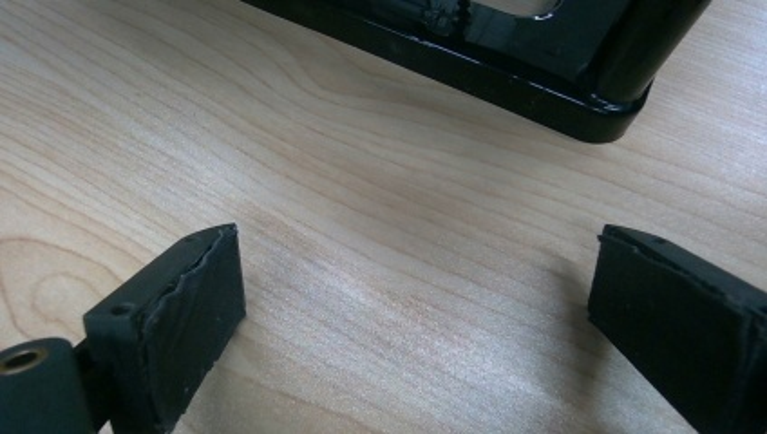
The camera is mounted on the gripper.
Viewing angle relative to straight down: 27°
